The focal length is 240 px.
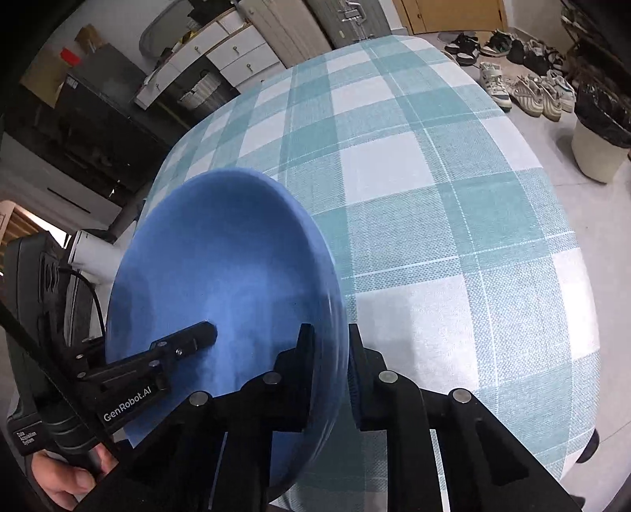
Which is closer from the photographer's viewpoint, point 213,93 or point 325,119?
point 325,119

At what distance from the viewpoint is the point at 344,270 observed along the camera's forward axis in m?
0.179

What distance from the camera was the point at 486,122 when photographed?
0.539 feet

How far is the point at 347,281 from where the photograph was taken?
17.5 cm

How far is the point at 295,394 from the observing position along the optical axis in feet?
0.230

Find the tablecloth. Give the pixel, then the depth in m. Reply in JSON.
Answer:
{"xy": [434, 197], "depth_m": 0.167}

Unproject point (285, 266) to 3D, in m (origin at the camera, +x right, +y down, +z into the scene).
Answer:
(-0.025, -0.004, 0.147)

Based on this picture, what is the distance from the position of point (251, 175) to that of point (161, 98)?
1.938 meters

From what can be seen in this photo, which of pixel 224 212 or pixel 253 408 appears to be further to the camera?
pixel 224 212

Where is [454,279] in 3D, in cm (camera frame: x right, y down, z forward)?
(8.4, 0.4, 14.4)

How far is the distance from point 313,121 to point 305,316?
24.8cm

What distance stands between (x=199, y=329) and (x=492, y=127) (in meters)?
0.310

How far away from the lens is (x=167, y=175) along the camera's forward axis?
1.429ft

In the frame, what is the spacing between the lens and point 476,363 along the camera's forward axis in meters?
0.121

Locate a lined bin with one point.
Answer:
(600, 142)

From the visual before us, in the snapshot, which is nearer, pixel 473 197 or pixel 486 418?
pixel 486 418

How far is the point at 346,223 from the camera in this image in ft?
0.627

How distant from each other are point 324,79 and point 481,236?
1.132ft

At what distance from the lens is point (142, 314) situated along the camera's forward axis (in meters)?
0.138
